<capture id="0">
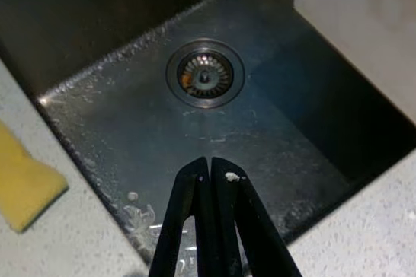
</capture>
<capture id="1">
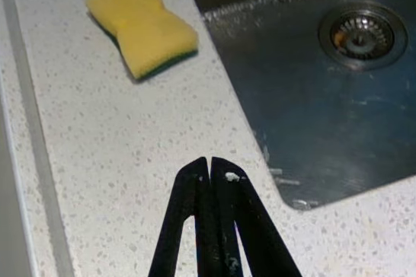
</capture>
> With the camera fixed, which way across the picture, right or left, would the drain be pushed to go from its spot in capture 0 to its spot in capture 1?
Right.
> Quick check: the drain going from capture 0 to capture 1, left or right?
Right.
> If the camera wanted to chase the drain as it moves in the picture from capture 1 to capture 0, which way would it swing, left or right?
Left.
